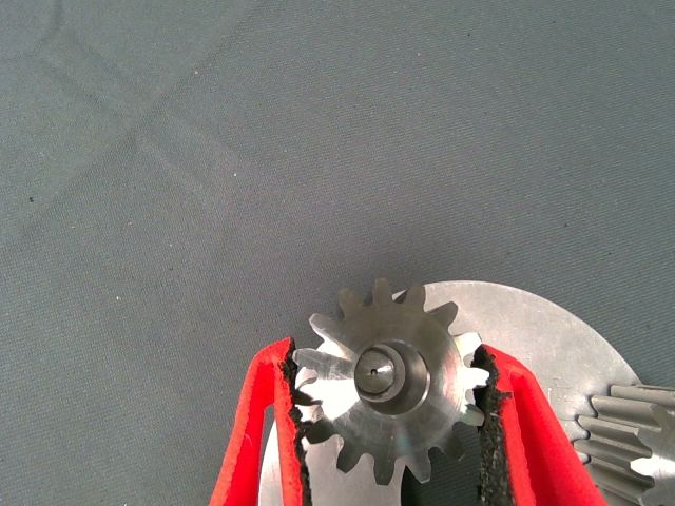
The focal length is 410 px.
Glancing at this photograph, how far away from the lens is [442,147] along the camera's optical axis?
0.16m

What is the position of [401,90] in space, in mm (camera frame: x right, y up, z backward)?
(22, 66, -161)

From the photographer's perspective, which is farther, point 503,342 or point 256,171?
point 256,171

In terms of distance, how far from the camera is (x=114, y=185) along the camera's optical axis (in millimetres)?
143

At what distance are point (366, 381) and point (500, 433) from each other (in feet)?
0.09

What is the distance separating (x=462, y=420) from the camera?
0.271ft

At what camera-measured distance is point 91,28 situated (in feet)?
0.51

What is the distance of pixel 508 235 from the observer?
0.15 m

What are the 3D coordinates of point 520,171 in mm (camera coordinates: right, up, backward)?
(68, 33, -158)

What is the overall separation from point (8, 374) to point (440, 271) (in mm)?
144

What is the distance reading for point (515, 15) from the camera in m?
0.17

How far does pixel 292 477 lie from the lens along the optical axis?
6.6 centimetres

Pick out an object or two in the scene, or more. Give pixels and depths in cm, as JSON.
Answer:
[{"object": "carrier pin", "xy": [377, 370], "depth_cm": 8.4}]

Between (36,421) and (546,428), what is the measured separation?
143mm

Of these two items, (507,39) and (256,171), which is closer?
(256,171)

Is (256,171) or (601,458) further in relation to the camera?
(256,171)

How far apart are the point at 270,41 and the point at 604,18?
14.5cm

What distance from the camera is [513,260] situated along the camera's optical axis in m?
0.15
